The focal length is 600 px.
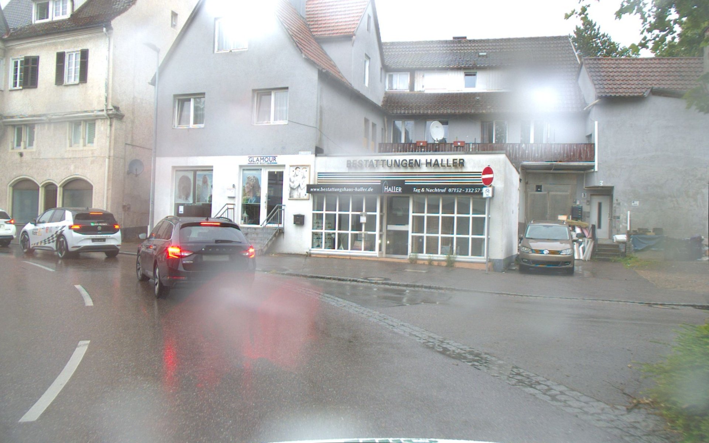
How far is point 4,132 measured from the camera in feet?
98.0

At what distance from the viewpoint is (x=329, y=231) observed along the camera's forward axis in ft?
72.2

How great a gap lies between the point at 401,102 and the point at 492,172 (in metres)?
14.1

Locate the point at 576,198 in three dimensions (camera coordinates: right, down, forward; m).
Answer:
(10.79, -0.91, 29.81)

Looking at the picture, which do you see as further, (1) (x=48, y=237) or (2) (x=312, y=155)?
(2) (x=312, y=155)

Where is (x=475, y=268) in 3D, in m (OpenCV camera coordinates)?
(3.82, 1.60, 19.75)

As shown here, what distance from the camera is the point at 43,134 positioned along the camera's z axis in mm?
28685

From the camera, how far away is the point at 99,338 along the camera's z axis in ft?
25.0

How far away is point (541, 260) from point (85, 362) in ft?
52.8

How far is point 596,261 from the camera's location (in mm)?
25284

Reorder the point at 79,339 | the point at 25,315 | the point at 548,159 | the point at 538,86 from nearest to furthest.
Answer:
the point at 79,339, the point at 25,315, the point at 548,159, the point at 538,86

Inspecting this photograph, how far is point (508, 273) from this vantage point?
743 inches

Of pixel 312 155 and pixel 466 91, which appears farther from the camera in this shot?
pixel 466 91

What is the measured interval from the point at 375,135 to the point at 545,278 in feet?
46.9

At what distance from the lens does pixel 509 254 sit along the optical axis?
21.9 m

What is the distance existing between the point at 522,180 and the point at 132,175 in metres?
18.8

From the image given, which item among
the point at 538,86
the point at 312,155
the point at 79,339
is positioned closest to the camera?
the point at 79,339

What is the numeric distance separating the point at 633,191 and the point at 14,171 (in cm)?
3008

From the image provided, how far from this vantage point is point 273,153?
916 inches

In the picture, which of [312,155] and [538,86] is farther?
[538,86]

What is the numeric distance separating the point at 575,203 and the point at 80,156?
23.9m

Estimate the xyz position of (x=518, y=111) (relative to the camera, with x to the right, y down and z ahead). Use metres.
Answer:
(7.91, -5.07, 29.82)

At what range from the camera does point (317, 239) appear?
881 inches
